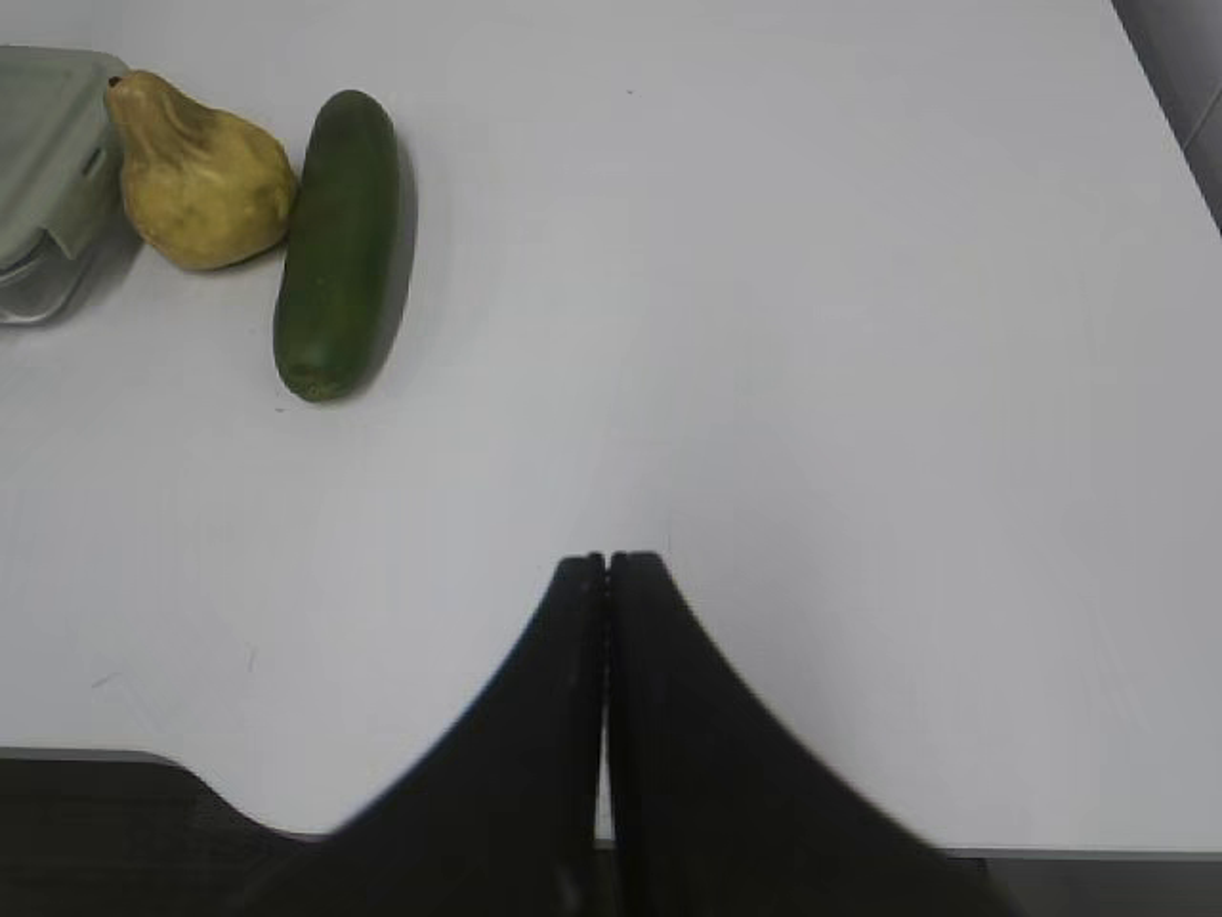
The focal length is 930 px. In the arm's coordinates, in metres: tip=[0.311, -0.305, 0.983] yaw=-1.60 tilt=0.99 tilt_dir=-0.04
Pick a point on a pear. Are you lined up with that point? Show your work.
Pear: at (210, 186)
Where the gripper would land if lowered straight down: (588, 860)
Gap right in the picture: about -0.161 m
Gap up in the picture: about 0.259 m
Picture right, in the arm's axes = (cos(yaw), sin(yaw)) = (cos(-1.60), sin(-1.60)) = (-0.029, -1.000)
Picture up, in the arm's axes = (-sin(yaw), cos(yaw)) = (1.000, -0.029)
Move = gap right * picture right + gap up * picture up = -0.161 * (-0.029, -1.000) + 0.259 * (1.000, -0.029) = (0.264, 0.153) m
Target = tip + move = (0.311, -0.305) + (0.264, 0.153) = (0.575, -0.152) m
Distance to move = sqrt(0.264^2 + 0.153^2) = 0.305 m
Lined up (within 0.02 m)? 0.305 >= 0.02, so no
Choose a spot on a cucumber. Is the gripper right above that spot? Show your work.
Cucumber: at (333, 304)
Where the gripper would land if lowered straight down: (588, 860)
Gap right in the picture: about -0.104 m
Gap up in the picture: about 0.204 m
Picture right, in the arm's axes = (cos(yaw), sin(yaw)) = (cos(-1.60), sin(-1.60)) = (-0.029, -1.000)
Picture up, in the arm's axes = (-sin(yaw), cos(yaw)) = (1.000, -0.029)
Move = gap right * picture right + gap up * picture up = -0.104 * (-0.029, -1.000) + 0.204 * (1.000, -0.029) = (0.207, 0.098) m
Target = tip + move = (0.311, -0.305) + (0.207, 0.098) = (0.518, -0.207) m
Distance to move = sqrt(0.207^2 + 0.098^2) = 0.229 m
Lined up (within 0.02 m)? 0.229 >= 0.02, so no
